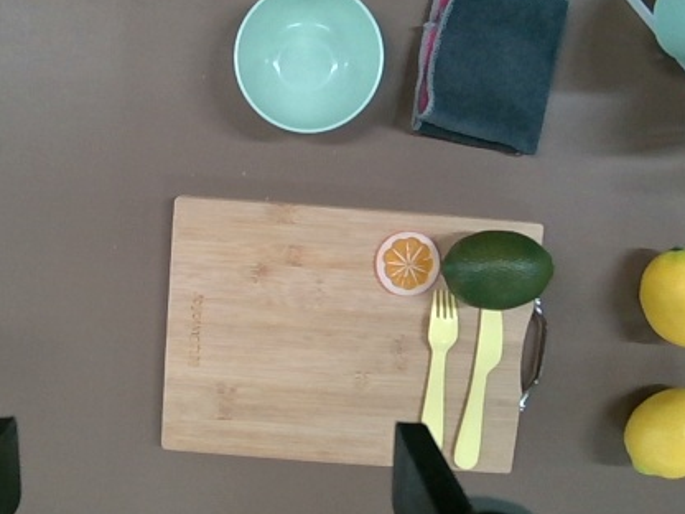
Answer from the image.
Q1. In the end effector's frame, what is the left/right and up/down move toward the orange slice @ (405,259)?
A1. 14.9 cm to the right, 3.5 cm down

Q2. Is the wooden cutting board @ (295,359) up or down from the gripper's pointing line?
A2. down

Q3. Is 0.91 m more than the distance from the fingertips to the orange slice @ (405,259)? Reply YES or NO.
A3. YES

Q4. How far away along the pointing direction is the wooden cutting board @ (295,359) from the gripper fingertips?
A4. roughly 40.8 cm

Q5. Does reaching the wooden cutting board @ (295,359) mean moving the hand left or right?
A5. right

